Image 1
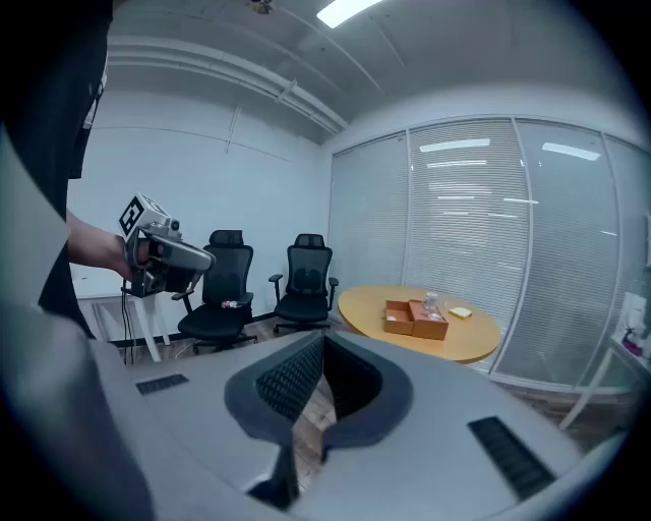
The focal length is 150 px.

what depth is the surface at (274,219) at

approx. 1.83 m

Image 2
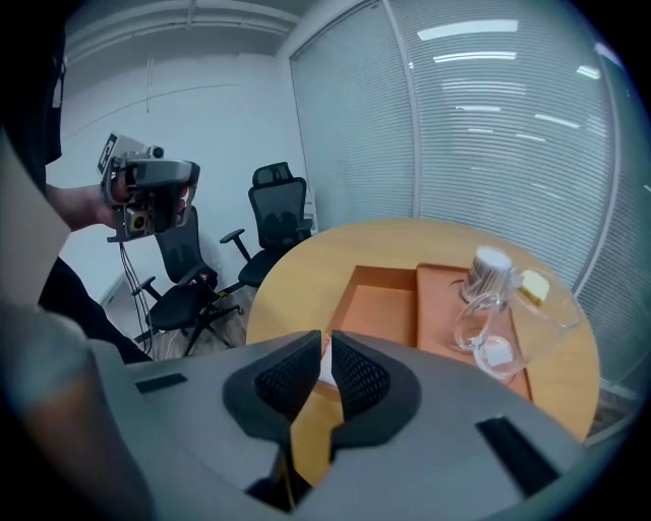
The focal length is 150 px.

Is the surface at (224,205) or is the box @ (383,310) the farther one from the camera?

the surface at (224,205)

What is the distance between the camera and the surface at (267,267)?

approx. 1.08 m

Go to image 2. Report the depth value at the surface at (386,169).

approx. 0.89 m

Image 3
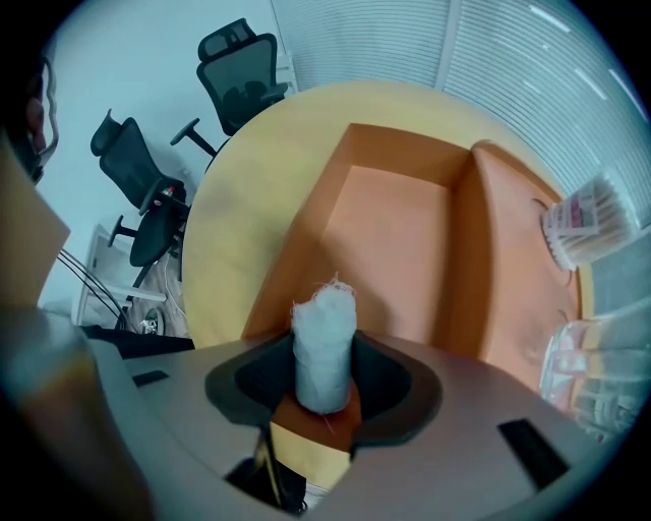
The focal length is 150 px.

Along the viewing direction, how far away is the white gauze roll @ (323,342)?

approx. 0.08 m

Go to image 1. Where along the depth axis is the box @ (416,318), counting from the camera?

approx. 0.57 m

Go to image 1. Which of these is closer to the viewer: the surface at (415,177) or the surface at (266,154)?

the surface at (415,177)

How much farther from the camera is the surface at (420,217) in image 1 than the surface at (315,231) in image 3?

1.18 m

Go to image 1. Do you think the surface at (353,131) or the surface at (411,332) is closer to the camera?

the surface at (411,332)

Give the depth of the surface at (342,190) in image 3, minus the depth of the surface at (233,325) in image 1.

-0.81 m

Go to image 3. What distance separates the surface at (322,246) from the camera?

approx. 0.14 m

